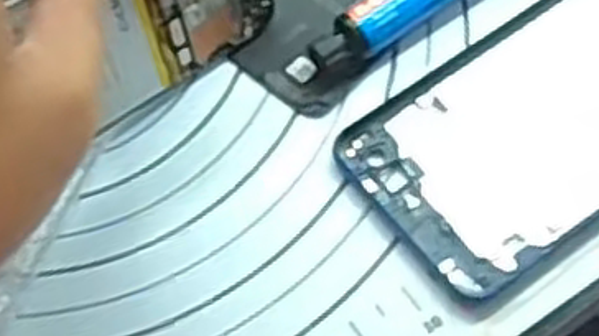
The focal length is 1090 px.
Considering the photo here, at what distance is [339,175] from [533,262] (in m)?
0.068

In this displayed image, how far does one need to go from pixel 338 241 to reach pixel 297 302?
0.95 inches

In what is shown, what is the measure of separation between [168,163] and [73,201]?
0.034 meters

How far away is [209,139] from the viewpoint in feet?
1.209

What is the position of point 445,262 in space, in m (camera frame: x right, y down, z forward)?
(0.045, 0.029, 0.340)

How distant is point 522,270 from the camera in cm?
33.9

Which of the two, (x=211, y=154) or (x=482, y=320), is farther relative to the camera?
(x=211, y=154)

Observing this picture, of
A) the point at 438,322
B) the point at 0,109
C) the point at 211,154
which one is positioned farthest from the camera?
the point at 211,154

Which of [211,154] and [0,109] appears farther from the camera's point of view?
[211,154]

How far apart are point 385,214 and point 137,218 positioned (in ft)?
0.268

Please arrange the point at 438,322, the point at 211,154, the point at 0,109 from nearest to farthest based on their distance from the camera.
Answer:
the point at 0,109 < the point at 438,322 < the point at 211,154

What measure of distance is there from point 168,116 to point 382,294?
95 millimetres

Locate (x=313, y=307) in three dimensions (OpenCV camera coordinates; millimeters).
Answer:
(4, 43, 339)

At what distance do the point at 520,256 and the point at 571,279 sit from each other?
0.017 metres

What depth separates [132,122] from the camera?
1.205 ft

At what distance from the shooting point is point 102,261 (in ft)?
1.152

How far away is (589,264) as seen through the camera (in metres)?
0.339

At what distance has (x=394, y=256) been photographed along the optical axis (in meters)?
0.344

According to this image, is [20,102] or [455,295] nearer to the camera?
[20,102]

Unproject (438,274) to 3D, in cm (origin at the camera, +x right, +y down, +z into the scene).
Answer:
(4.3, 3.3, 33.9)

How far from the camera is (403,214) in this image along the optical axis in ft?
1.141

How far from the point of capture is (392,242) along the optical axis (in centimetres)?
34.6

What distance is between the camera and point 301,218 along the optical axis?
1.166ft
